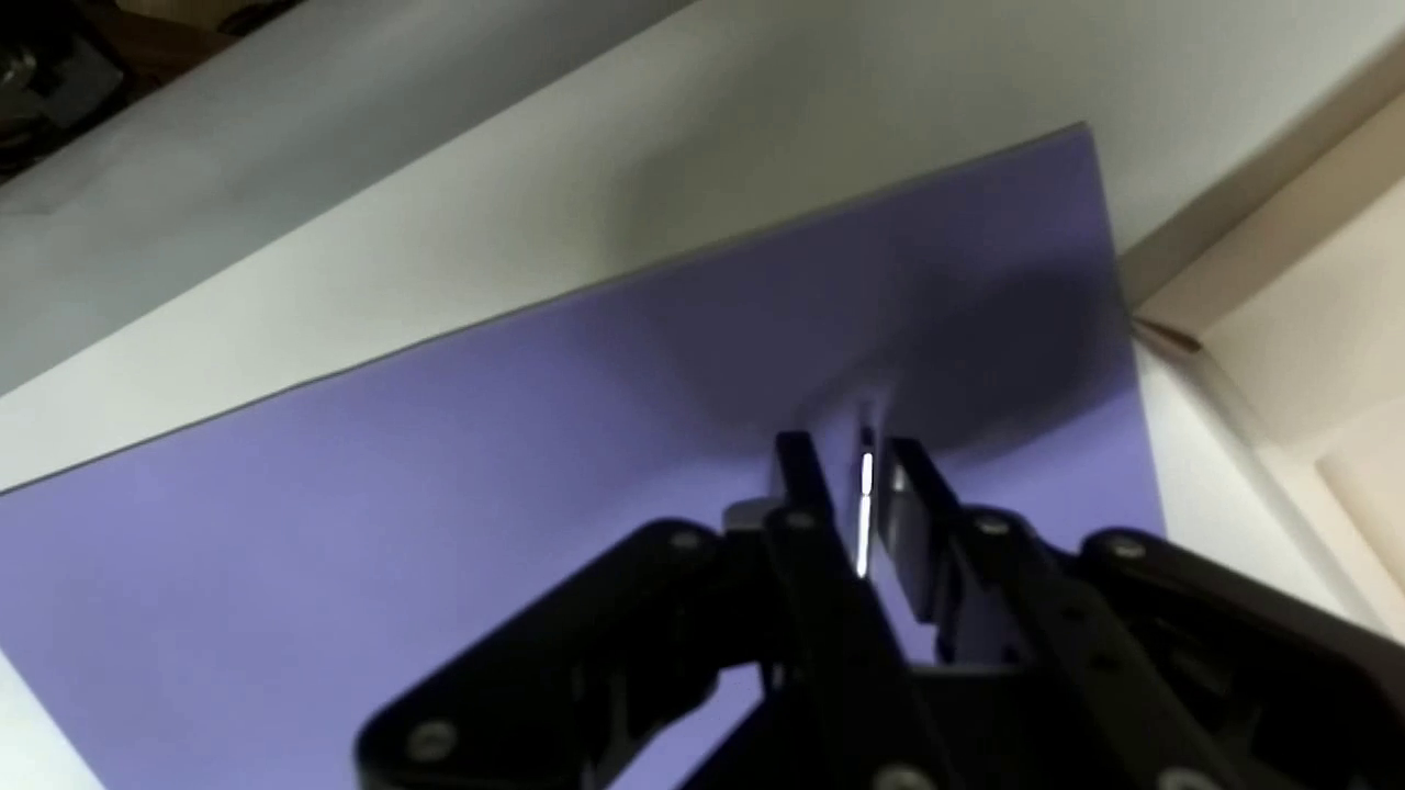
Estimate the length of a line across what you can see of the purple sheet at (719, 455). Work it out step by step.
True size ≈ 25.8 cm
Edge pixels: (24, 677), (1124, 327)
Apparent size = sqrt((1124 - 24)^2 + (677 - 327)^2) = 1154 px
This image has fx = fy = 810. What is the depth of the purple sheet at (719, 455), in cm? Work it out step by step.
Depth = focal length * true size / apparent size = 810 * 25.8 / 1154 = 18.1 cm
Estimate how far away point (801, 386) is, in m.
0.174
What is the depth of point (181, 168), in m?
0.154
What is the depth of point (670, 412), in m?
0.175
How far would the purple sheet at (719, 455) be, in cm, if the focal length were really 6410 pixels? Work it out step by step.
Depth = focal length * true size / apparent size = 6410 * 25.8 / 1154 = 143.3 cm
